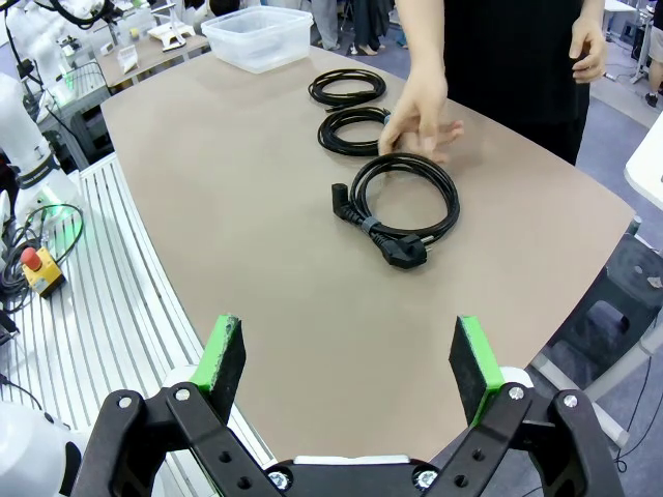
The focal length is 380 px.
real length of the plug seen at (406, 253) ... 4.8 centimeters
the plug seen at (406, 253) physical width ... 3.2 centimeters
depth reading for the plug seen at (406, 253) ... 40.7 centimeters
